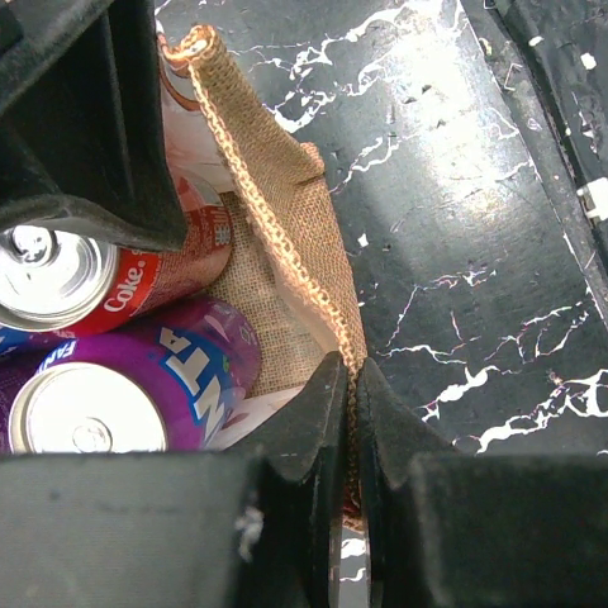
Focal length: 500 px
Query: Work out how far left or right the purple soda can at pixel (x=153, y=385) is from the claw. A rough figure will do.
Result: Left 7 cm.
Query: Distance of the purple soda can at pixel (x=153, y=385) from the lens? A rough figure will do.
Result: 16 cm.
